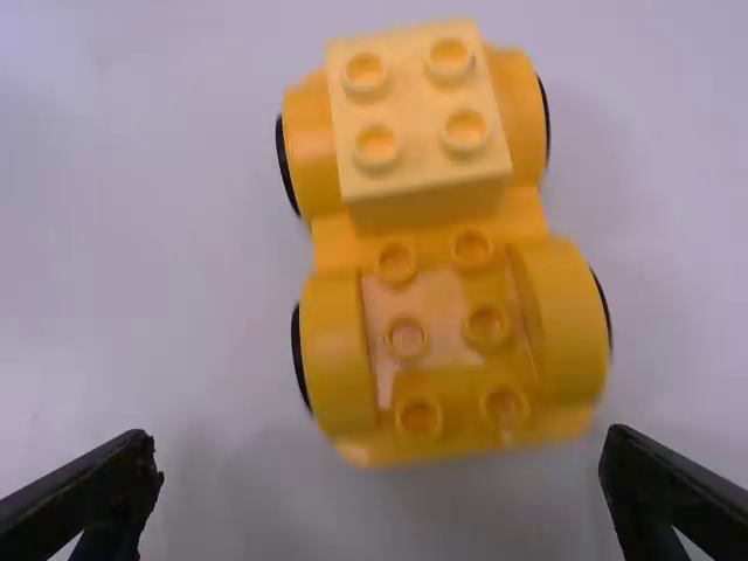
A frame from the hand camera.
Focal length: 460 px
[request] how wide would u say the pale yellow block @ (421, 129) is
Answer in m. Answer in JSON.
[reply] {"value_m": 0.032}
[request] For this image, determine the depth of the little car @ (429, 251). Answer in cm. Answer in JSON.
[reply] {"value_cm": 9.7}
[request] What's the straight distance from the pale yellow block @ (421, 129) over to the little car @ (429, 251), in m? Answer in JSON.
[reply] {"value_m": 0.025}
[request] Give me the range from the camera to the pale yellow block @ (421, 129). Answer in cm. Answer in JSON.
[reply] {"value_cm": 8.7}
